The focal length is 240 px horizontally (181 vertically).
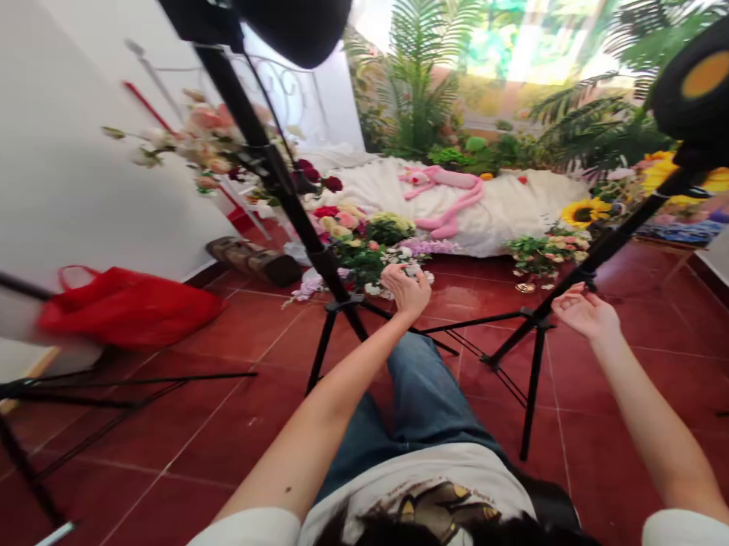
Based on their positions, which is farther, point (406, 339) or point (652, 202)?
point (406, 339)

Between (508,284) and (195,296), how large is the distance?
5.816 ft

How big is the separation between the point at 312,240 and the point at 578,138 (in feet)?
4.713

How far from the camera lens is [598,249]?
12.79 inches

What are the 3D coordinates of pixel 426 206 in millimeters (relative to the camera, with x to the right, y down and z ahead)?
(389, -576, 1535)

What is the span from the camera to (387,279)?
18.89 inches

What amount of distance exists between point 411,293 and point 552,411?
109.0 centimetres

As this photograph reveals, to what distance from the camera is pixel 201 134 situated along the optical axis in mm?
1012

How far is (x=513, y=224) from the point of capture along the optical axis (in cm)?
128.3

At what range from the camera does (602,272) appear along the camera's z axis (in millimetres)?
1800

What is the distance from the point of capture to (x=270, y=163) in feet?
1.150

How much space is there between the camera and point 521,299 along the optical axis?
1.361 meters

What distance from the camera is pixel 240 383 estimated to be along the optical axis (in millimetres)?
1323

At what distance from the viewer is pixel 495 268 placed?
170.3 cm

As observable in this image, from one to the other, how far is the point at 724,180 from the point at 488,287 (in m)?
1.302

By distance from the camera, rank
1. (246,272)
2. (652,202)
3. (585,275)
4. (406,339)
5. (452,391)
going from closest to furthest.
1. (652,202)
2. (585,275)
3. (452,391)
4. (406,339)
5. (246,272)

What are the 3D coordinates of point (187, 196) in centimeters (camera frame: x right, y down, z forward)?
(-79.3, -49.2, 154.2)

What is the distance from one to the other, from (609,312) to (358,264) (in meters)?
1.093

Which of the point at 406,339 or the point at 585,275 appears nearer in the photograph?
the point at 585,275

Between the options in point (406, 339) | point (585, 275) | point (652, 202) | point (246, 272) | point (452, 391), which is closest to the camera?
point (652, 202)

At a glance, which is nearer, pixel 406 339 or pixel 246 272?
pixel 406 339

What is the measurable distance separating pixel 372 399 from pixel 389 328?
0.519 meters

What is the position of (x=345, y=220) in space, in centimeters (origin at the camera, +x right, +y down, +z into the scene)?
(-8.3, -37.4, 141.2)
